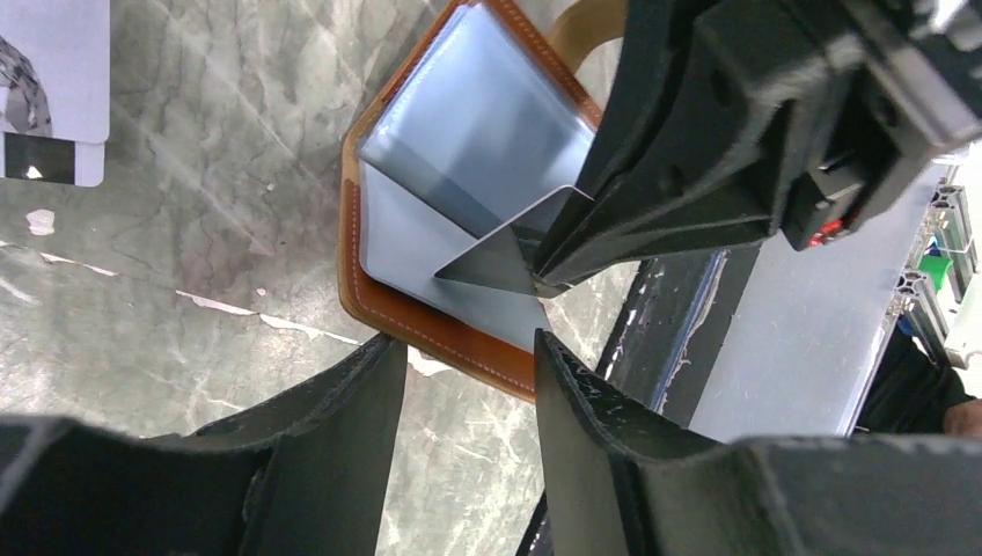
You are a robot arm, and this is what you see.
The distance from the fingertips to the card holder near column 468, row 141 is 8.2 centimetres.
